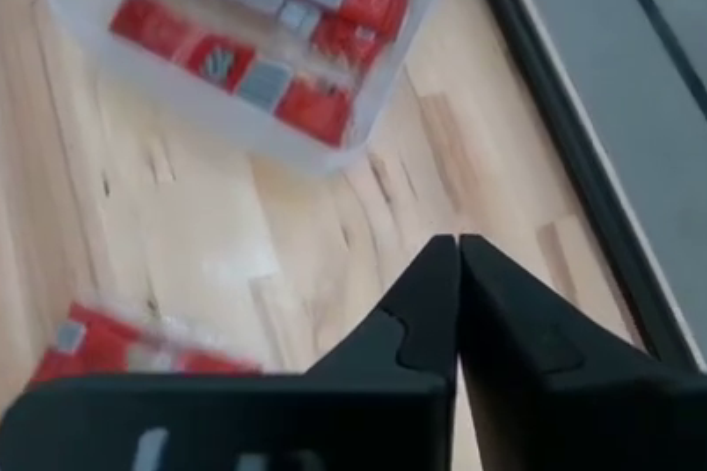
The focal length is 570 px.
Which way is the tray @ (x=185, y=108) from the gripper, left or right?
left
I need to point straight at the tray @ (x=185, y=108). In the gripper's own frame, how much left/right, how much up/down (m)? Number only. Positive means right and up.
(-0.148, -0.037)
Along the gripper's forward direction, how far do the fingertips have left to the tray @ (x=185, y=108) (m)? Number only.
0.255
